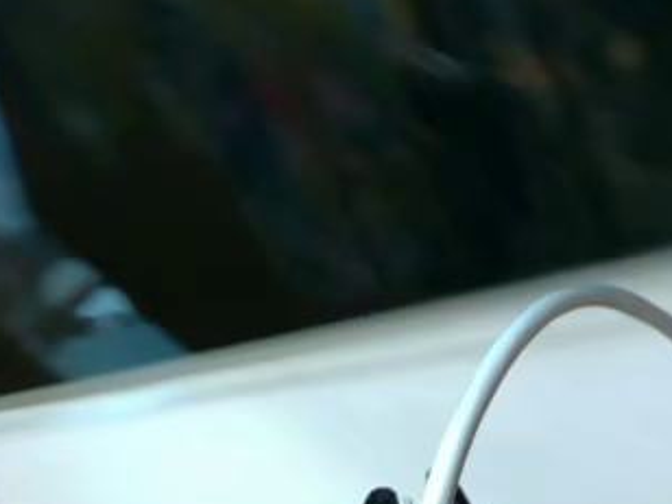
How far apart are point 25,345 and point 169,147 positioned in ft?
1.377

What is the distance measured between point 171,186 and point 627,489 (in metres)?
0.540

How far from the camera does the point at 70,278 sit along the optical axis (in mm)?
895

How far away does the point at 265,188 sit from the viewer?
725mm

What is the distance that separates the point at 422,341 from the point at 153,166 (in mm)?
347

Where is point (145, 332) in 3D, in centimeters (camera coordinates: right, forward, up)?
(-23.1, 88.5, -10.0)

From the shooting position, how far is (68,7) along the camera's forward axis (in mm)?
715

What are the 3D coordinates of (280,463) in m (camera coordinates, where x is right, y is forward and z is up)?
(-0.059, 0.763, -0.230)

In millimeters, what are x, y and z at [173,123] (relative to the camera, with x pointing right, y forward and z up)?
(-160, 731, 127)

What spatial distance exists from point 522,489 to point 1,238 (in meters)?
0.686

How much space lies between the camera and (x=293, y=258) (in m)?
0.748

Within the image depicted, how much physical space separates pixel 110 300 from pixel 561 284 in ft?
1.814

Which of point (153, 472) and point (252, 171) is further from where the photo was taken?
point (153, 472)

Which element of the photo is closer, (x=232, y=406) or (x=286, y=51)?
(x=286, y=51)

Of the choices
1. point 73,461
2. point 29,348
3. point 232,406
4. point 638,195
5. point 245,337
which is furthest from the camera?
point 29,348

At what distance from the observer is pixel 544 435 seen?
23.73 inches

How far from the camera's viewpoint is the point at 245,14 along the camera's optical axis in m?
0.647

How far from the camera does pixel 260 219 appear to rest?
74.2cm

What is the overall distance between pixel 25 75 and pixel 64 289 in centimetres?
26.5

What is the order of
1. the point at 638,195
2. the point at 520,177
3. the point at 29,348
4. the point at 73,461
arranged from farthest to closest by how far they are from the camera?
1. the point at 29,348
2. the point at 73,461
3. the point at 520,177
4. the point at 638,195

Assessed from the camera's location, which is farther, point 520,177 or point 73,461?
point 73,461

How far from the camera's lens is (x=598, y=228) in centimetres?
60.4

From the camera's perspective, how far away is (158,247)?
0.816 metres
